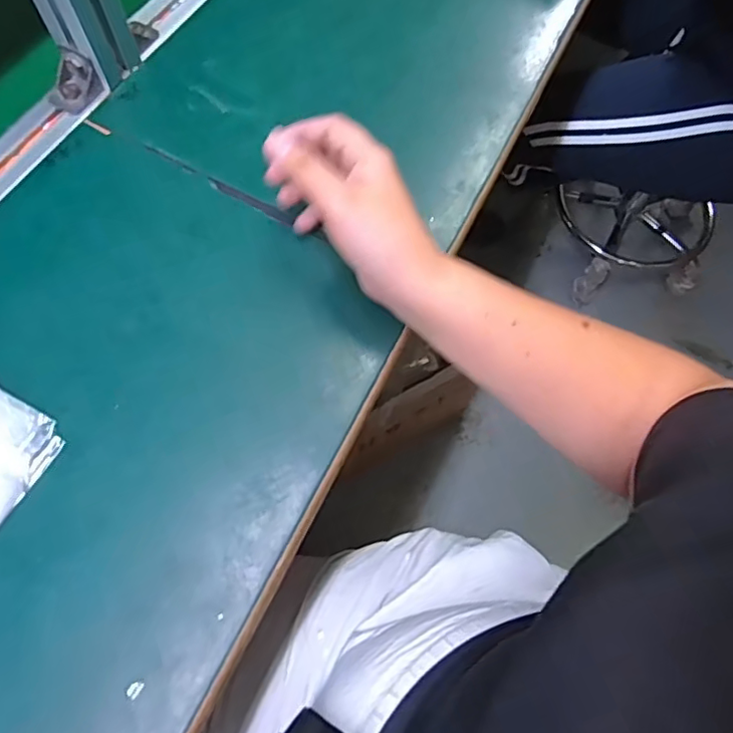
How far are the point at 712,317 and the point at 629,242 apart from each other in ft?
0.73

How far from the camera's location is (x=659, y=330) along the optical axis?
48.44 inches

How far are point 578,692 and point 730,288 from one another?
1.21m

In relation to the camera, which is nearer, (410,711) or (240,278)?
(410,711)

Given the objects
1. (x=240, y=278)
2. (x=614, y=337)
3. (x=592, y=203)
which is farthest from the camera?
(x=592, y=203)

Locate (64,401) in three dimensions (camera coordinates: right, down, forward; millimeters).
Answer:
(-181, 18, 360)

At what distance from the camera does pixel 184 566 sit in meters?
0.34

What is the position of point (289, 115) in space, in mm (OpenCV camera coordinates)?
(-62, -202, 447)

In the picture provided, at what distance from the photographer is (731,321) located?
1.18m

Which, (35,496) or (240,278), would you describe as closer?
(35,496)

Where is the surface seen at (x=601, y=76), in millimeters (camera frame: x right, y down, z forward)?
(346, -427, 805)

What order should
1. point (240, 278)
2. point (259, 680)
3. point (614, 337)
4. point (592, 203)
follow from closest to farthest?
point (614, 337), point (240, 278), point (259, 680), point (592, 203)

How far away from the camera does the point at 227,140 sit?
0.43 m

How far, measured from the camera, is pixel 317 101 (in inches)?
17.74

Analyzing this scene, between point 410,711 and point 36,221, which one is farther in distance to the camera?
point 36,221

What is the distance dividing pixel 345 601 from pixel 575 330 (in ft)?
0.89

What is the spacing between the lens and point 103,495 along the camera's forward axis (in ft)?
1.15

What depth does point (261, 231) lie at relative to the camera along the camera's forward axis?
406mm

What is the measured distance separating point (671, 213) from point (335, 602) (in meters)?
1.22

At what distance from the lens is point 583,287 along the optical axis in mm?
1177

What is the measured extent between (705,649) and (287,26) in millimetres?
499

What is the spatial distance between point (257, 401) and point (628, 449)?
0.22 meters

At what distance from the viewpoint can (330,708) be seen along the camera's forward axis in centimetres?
37.2
